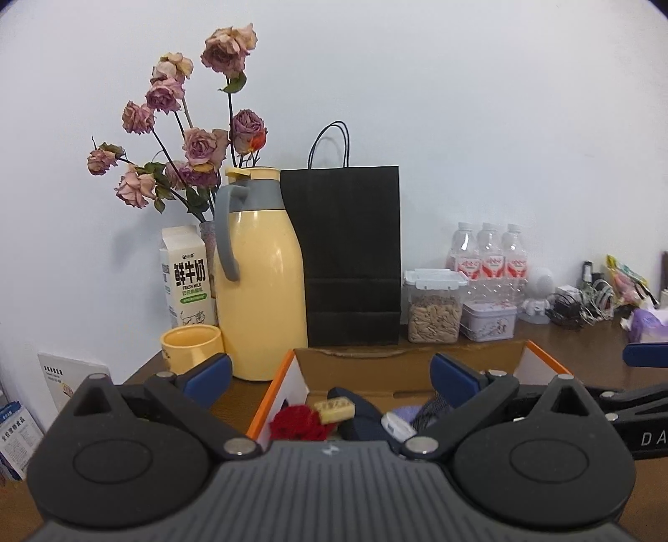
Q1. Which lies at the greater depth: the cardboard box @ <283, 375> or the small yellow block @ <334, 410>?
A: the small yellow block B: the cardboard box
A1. B: the cardboard box

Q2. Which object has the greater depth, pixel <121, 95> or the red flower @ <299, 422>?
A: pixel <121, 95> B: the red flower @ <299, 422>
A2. A: pixel <121, 95>

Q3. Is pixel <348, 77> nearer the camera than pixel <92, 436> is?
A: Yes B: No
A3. B: No

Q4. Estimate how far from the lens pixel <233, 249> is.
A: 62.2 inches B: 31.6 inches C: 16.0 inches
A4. C: 16.0 inches

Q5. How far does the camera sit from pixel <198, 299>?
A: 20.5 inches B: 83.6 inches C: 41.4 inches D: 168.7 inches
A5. A: 20.5 inches

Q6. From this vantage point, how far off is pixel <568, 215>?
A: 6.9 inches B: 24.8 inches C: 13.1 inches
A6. B: 24.8 inches

